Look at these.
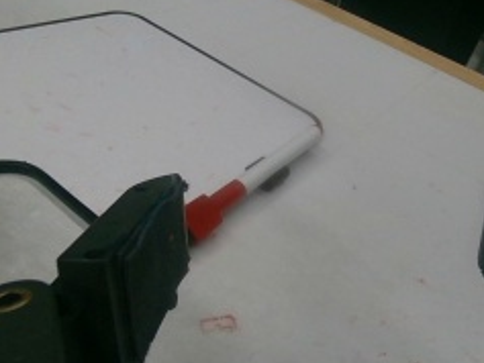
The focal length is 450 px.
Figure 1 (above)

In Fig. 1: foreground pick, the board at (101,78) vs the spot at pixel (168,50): the board at (101,78)
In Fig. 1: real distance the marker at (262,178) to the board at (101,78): 128 mm
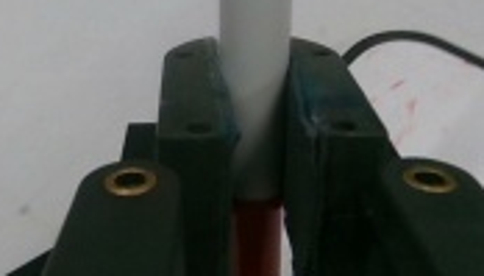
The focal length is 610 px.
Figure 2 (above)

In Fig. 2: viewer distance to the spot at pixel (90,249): 62 mm
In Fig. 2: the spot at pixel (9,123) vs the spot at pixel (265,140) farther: the spot at pixel (9,123)
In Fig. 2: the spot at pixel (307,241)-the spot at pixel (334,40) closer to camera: the spot at pixel (307,241)
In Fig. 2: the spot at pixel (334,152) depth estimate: 78 mm
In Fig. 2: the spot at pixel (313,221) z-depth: 81 mm
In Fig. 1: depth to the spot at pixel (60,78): 283 mm
